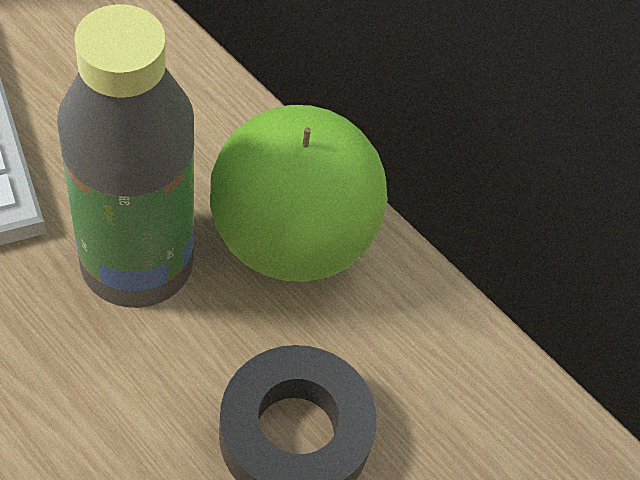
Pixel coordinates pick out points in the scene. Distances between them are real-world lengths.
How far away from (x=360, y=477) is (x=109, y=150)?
167mm

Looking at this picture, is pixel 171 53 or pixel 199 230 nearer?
pixel 199 230

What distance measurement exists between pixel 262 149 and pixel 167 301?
3.30 inches

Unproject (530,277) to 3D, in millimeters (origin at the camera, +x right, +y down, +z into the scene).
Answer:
(209, 37, 1141)

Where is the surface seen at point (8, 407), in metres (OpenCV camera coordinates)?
(-0.126, 0.068, 0.464)

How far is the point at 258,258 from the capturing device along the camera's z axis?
1.543ft

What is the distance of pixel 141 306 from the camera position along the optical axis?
1.617 ft

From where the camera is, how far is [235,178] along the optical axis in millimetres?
463

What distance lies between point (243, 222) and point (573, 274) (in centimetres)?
67.7

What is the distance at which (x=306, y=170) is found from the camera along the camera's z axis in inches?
17.95

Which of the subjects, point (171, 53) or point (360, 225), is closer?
point (360, 225)

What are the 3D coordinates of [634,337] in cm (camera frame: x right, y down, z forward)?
(29.1, 9.0, 106.4)

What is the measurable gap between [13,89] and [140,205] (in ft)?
0.514

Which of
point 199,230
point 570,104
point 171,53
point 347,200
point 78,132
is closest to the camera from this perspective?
point 78,132

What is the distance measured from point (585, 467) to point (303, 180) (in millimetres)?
167

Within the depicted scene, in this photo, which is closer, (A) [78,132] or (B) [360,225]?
(A) [78,132]

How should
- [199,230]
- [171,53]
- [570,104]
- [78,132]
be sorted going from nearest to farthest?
[78,132], [199,230], [171,53], [570,104]

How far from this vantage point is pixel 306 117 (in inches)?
18.54

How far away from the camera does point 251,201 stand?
0.458m

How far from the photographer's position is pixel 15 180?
505 mm

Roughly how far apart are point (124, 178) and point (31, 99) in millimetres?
158

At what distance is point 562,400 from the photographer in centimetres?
49.0

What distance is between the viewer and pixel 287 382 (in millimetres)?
463
